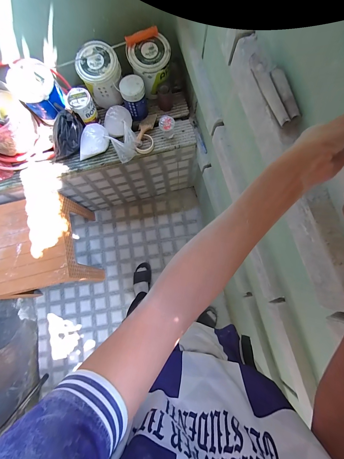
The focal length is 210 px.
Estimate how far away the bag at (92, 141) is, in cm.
97.2
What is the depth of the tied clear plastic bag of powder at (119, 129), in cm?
97.7
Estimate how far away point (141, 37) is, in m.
0.86
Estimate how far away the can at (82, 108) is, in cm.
95.9
